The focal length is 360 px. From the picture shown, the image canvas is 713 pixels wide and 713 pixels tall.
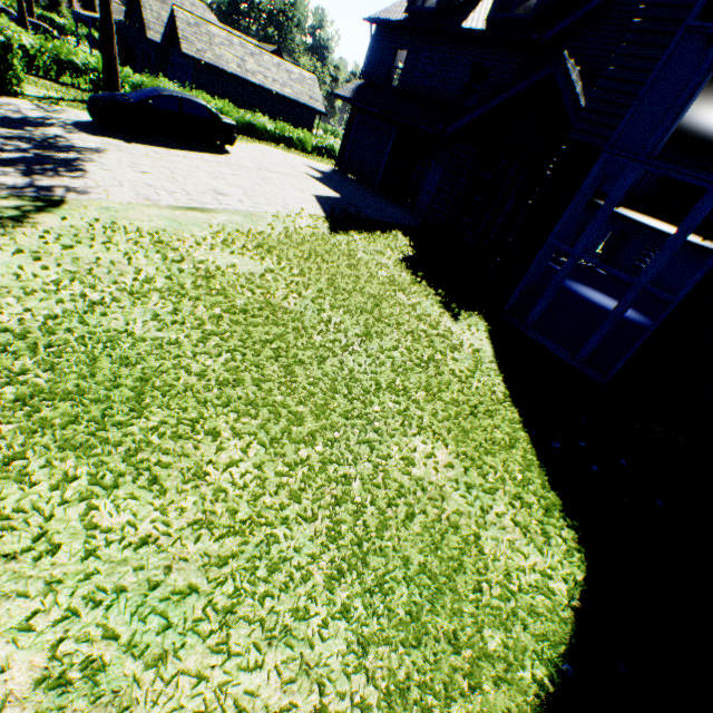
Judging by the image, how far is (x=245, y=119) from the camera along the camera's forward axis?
973 inches

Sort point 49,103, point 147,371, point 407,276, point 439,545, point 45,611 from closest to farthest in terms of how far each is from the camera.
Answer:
point 45,611 < point 439,545 < point 147,371 < point 407,276 < point 49,103

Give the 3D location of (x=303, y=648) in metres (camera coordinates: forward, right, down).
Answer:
(2.71, -0.40, 2.23)

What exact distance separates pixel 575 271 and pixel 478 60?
472 inches

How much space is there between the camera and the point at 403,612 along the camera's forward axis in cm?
312

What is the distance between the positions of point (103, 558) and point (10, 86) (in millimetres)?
17880

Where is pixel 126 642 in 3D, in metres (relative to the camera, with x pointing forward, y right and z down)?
(2.44, -1.58, 1.96)

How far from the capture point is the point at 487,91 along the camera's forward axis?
14125 millimetres

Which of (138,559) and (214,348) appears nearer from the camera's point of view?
(138,559)

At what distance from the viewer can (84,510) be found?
2.95 meters

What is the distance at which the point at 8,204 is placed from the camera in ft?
22.0

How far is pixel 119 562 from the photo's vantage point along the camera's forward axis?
2758 millimetres

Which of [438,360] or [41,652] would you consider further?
[438,360]

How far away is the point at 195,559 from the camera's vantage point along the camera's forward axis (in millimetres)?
2975

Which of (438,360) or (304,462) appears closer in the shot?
(304,462)

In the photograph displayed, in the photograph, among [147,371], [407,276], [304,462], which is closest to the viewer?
[304,462]

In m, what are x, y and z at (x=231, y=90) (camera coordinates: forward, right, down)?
(26.03, -9.15, -19.40)

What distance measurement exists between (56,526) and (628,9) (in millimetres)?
17657

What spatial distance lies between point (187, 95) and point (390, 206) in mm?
8897

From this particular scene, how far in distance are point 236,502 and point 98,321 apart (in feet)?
10.9

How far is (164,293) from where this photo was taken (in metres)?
5.71

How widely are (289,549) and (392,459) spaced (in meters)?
1.64

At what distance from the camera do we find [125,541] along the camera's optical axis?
115 inches
